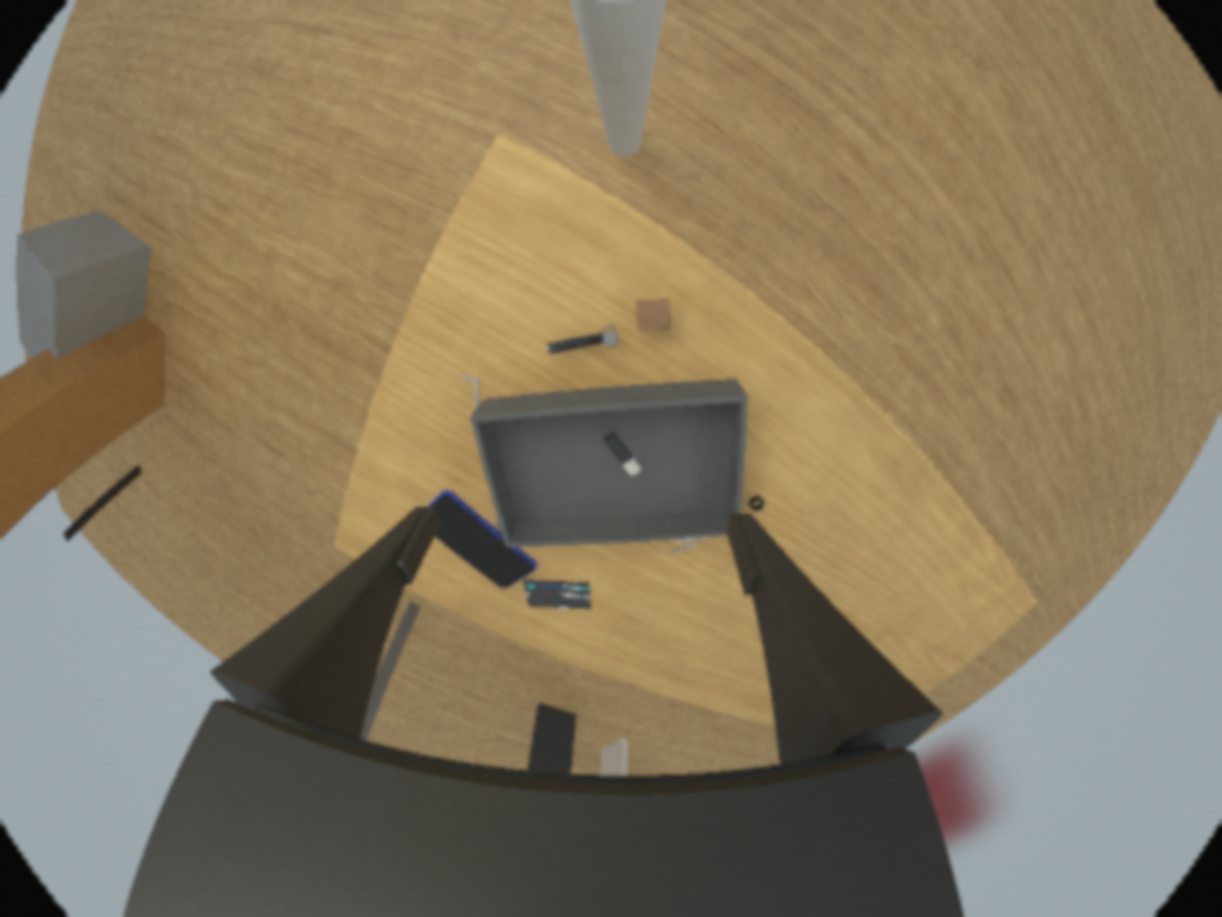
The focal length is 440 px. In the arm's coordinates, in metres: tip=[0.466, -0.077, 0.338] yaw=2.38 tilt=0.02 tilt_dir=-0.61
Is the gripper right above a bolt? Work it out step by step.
Bolt: at (585, 340)
Where the gripper would land: (612, 313)
Gap right in the image: about -0.022 m
Gap up in the image: about -0.021 m
Image right, in the arm's axes = (cos(yaw), sin(yaw)) = (cos(2.38), sin(2.38)) = (-0.724, 0.690)
Image up, in the arm's axes = (-sin(yaw), cos(yaw)) = (-0.690, -0.724)
Move = gap right * image right + gap up * image up = -0.022 * (-0.724, 0.690) + (-0.021) * (-0.690, -0.724) = (0.030, 0.000) m
New position = tip + move = (0.466, -0.077) + (0.030, 0.000) = (0.496, -0.077) m
Distance to move = sqrt(0.030^2 + 0.000^2) = 0.030 m
Lined up (within 0.02 m)? 0.030 >= 0.02, so no
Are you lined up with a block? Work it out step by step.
Block: at (652, 314)
Where the gripper would land: (612, 313)
Gap right in the image: about 0.033 m
Gap up in the image: about 0.004 m
Image right, in the arm's axes = (cos(yaw), sin(yaw)) = (cos(2.38), sin(2.38)) = (-0.724, 0.690)
Image up, in the arm's axes = (-sin(yaw), cos(yaw)) = (-0.690, -0.724)
Move = gap right * image right + gap up * image up = 0.033 * (-0.724, 0.690) + 0.004 * (-0.690, -0.724) = (-0.027, 0.020) m
New position = tip + move = (0.466, -0.077) + (-0.027, 0.020) = (0.439, -0.057) m
Distance to move = sqrt((-0.027)^2 + 0.020^2) = 0.034 m
Lined up (within 0.02 m)? 0.034 >= 0.02, so no
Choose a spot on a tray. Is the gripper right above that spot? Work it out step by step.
Tray: at (585, 478)
Where the gripper would land: (612, 313)
Gap right in the image: about -0.027 m
Gap up in the image: about -0.170 m
Image right, in the arm's axes = (cos(yaw), sin(yaw)) = (cos(2.38), sin(2.38)) = (-0.724, 0.690)
Image up, in the arm's axes = (-sin(yaw), cos(yaw)) = (-0.690, -0.724)
Move = gap right * image right + gap up * image up = -0.027 * (-0.724, 0.690) + (-0.170) * (-0.690, -0.724) = (0.137, 0.104) m
New position = tip + move = (0.466, -0.077) + (0.137, 0.104) = (0.603, 0.027) m
Distance to move = sqrt(0.137^2 + 0.104^2) = 0.172 m
Lined up (within 0.02 m)? 0.172 >= 0.02, so no
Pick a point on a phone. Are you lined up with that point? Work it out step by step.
Phone: at (480, 543)
Where the gripper would land: (612, 313)
Gap right in the image: about -0.155 m
Gap up in the image: about -0.262 m
Image right, in the arm's axes = (cos(yaw), sin(yaw)) = (cos(2.38), sin(2.38)) = (-0.724, 0.690)
Image up, in the arm's axes = (-sin(yaw), cos(yaw)) = (-0.690, -0.724)
Move = gap right * image right + gap up * image up = -0.155 * (-0.724, 0.690) + (-0.262) * (-0.690, -0.724) = (0.293, 0.083) m
New position = tip + move = (0.466, -0.077) + (0.293, 0.083) = (0.759, 0.006) m
Distance to move = sqrt(0.293^2 + 0.083^2) = 0.305 m
Lined up (within 0.02 m)? 0.305 >= 0.02, so no
